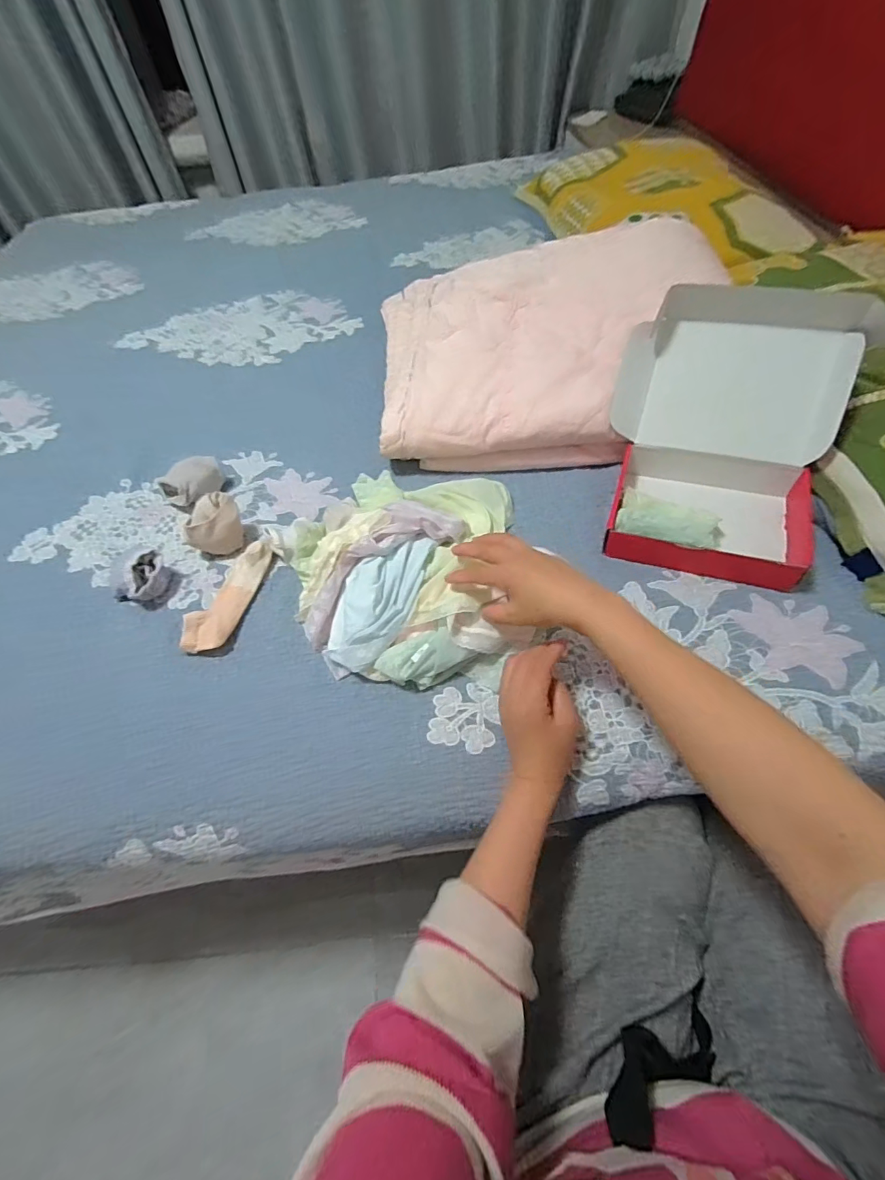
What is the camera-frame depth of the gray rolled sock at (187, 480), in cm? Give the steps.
Edges: (164, 496), (218, 462)
Real size across the view ~ 8.7 cm
Apparent size = sqrt((218 - 164)**2 + (496 - 462)**2) = 64 px
Focal length ~ 480 px
Depth = focal length * real size / apparent size = 480 * 8.7 / 64 = 65.2 cm
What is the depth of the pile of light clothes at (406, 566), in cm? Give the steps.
Edges: (303, 630), (533, 632)
Real size across the view ~ 26.3 cm
Apparent size = sqrt((533 - 303)**2 + (632 - 630)**2) = 230 px
Depth = focal length * real size / apparent size = 480 * 26.3 / 230 = 54.9 cm
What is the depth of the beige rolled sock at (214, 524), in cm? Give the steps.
Edges: (214, 492), (214, 557)
Real size across the view ~ 8.1 cm
Apparent size = 557 - 492 = 65 px
Depth = focal length * real size / apparent size = 480 * 8.1 / 65 = 59.8 cm
